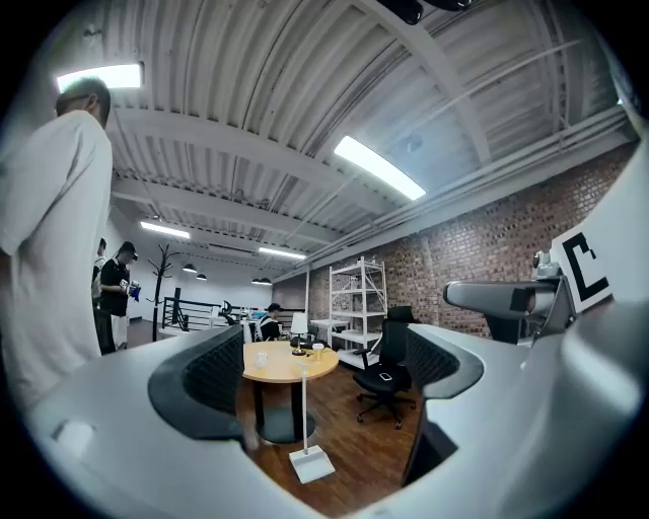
| pixel 456,241 vs pixel 322,342 farther | pixel 456,241 |
| direct distance pixel 322,342–pixel 394,187 | 1.8 m |
| pixel 314,356 vs pixel 416,130 nearer camera | pixel 314,356 |
| pixel 449,154 depth from viewpoint | 1.4 m |
